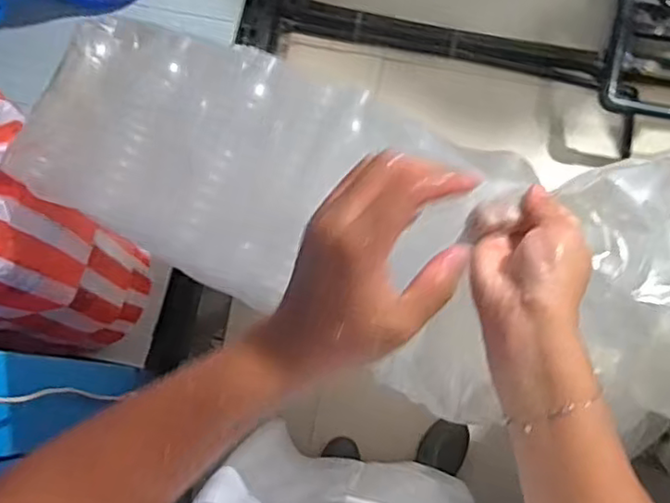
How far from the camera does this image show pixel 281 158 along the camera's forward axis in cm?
60.7

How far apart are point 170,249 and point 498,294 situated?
385 millimetres

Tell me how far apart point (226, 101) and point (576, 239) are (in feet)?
1.21

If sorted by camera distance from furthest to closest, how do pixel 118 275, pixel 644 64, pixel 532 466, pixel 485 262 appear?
pixel 644 64 > pixel 118 275 > pixel 485 262 > pixel 532 466

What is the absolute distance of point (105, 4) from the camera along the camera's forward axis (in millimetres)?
1406

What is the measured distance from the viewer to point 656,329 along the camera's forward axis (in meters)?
0.44

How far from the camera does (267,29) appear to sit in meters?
1.50

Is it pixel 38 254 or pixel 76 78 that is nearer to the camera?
pixel 76 78

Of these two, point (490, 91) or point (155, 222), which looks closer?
point (155, 222)

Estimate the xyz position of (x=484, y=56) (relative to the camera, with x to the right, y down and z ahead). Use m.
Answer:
(0.373, -0.481, 1.554)

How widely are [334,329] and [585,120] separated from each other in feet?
4.55

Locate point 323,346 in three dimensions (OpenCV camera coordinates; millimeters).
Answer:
(-5, 48, 318)

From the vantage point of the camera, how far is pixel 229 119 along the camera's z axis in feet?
2.00

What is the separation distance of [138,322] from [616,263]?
1.04 m

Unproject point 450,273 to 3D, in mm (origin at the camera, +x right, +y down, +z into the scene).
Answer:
(59, 12, 319)

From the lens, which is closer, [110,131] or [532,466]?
[532,466]

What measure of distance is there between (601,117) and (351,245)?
1399mm

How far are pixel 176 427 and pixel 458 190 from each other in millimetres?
199

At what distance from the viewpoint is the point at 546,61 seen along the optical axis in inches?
59.71

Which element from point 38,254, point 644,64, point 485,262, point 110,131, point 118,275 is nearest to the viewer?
point 485,262

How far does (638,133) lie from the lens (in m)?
1.56

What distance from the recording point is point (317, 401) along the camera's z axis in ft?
4.67

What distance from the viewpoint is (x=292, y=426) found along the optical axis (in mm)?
1398
